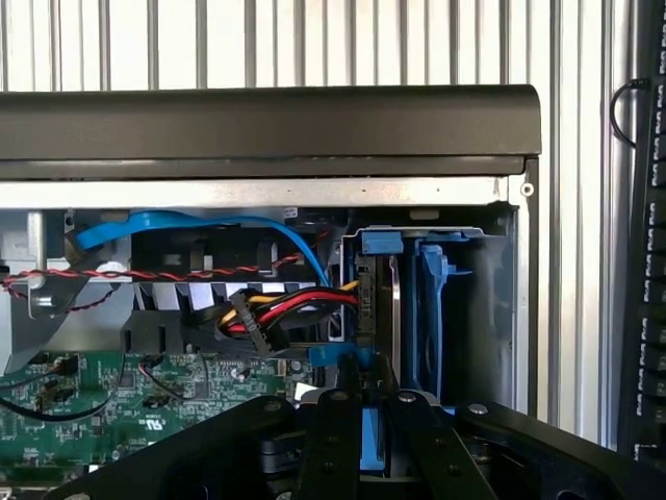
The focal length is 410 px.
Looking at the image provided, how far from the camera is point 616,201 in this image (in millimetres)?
327

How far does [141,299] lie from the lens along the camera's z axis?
23.6 centimetres

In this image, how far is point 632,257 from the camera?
1.035 ft

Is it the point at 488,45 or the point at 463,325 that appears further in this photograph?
the point at 488,45

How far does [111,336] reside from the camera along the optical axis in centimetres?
32.6

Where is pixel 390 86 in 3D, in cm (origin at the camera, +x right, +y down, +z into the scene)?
(2.3, -6.7, 16.3)

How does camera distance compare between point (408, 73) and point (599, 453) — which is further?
point (408, 73)

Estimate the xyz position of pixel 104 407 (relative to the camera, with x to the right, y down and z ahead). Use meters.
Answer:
(-0.179, 0.120, 0.317)

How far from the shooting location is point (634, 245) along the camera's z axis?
31.3cm

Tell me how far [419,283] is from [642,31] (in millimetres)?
292

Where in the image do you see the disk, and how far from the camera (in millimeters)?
[382,300], 177 millimeters

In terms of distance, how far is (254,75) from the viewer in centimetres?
33.0

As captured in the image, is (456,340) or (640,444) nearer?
(456,340)

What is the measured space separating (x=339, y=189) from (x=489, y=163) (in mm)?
58

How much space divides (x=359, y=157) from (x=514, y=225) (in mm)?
67

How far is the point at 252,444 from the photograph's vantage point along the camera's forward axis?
92 millimetres

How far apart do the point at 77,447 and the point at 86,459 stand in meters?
0.01

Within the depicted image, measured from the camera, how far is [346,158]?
15.6 cm
